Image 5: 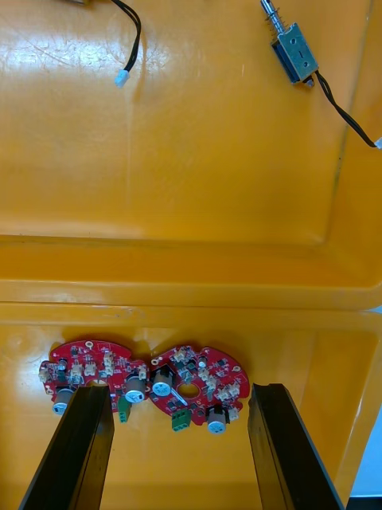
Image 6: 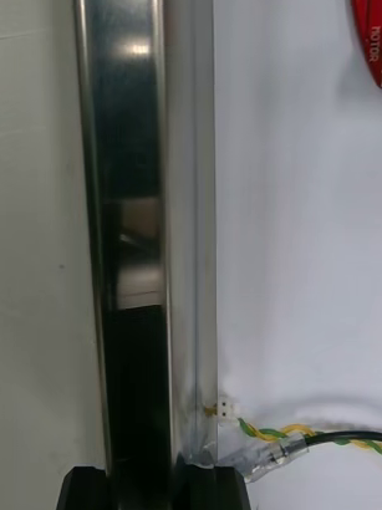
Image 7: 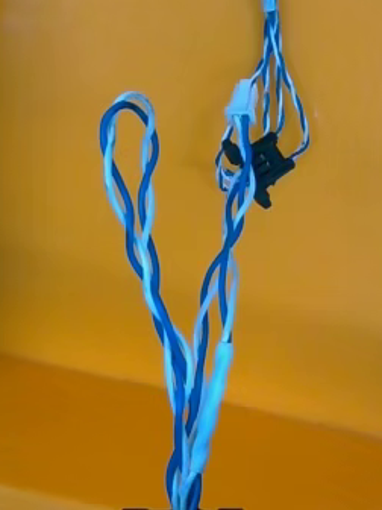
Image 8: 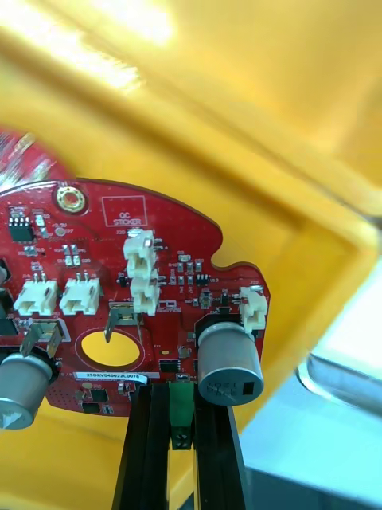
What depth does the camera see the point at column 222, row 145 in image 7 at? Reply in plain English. About 20.7 centimetres from the camera.
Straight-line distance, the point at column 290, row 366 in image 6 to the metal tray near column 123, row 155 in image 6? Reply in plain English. Looks like 6.6 centimetres.
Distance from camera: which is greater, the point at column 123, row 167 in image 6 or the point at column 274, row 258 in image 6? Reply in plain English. It's the point at column 274, row 258 in image 6.
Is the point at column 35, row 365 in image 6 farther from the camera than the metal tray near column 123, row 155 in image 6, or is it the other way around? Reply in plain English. Looks like the point at column 35, row 365 in image 6.
